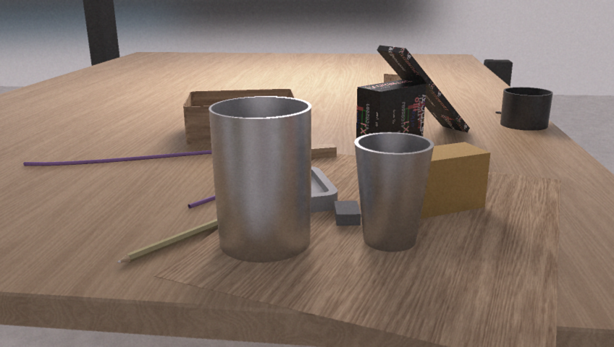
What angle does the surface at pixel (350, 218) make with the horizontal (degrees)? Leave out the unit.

90

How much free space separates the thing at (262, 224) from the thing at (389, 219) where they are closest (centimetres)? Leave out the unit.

4

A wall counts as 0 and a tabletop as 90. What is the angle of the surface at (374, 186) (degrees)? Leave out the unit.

6

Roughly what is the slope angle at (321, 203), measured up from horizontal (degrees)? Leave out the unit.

90

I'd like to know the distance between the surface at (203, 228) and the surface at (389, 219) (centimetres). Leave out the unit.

17

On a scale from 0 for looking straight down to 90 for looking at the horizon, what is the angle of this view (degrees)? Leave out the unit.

71

